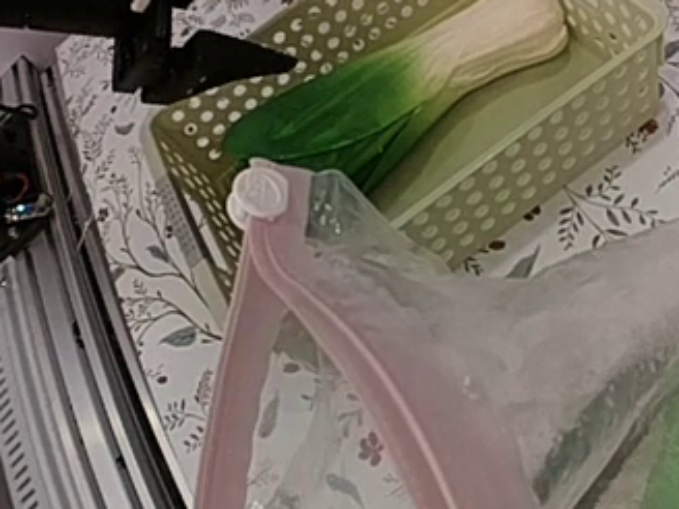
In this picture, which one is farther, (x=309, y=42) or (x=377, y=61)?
(x=309, y=42)

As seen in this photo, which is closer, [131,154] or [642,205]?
[642,205]

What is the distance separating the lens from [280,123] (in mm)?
439

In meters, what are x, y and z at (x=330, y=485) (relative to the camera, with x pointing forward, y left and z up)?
(0.385, 0.008, -0.130)

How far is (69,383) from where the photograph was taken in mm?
516

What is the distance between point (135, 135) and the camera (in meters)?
0.618

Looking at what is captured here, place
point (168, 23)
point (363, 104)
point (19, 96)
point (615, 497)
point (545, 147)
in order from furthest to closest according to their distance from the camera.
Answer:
point (19, 96), point (363, 104), point (545, 147), point (168, 23), point (615, 497)

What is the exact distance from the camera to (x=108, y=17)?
0.338m

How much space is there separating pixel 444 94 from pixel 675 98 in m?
0.148

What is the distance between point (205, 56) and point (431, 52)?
14.6 centimetres

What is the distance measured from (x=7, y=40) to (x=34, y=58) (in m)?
0.044

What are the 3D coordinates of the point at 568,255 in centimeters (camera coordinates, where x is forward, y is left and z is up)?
(38.6, -13.0, -0.1)

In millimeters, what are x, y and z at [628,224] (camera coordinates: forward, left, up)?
(377, -163, 17)

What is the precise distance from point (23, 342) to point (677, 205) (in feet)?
1.681

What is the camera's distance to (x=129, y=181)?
591mm

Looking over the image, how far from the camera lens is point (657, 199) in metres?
0.376

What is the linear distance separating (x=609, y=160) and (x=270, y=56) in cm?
21.0

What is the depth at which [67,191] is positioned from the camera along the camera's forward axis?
63.0 centimetres

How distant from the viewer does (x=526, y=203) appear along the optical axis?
0.394 m

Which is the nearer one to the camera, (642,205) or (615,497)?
(615,497)

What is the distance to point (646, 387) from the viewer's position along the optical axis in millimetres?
257

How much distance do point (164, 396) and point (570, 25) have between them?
373 mm

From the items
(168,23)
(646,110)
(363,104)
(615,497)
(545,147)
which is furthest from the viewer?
(363,104)
